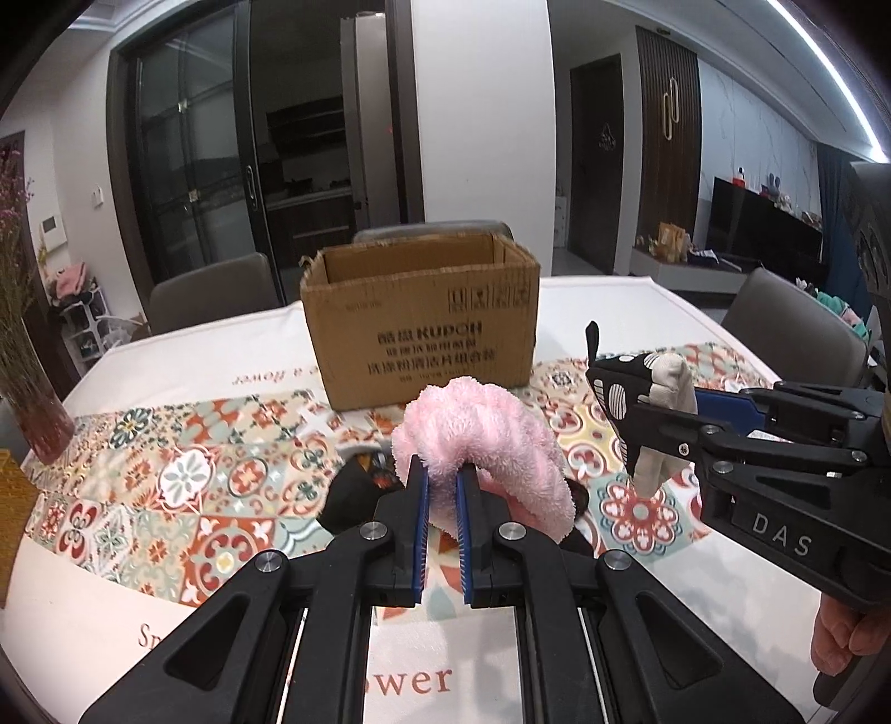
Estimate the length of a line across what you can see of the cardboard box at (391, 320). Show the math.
Physical size ≈ 22.2 cm
Endpoints: (310, 332), (537, 300)
Apparent size = √((537 − 310)² + (332 − 300)²) = 229 px
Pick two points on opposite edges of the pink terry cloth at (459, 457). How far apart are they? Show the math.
Physical size ≈ 6.9 cm
Endpoints: (393, 455), (563, 461)
Apparent size = √((563 − 393)² + (461 − 455)²) = 170 px
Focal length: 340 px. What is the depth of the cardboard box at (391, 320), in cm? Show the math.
Depth = focal length × physical size ÷ apparent size = 340 × 22.2 ÷ 229 = 33.0 cm
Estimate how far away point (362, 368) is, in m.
0.339
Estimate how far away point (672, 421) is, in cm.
11.2
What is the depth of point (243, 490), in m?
0.285
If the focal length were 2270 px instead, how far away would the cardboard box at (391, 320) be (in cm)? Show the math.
Depth = focal length × physical size ÷ apparent size = 2270 × 22.2 ÷ 229 = 220.1 cm
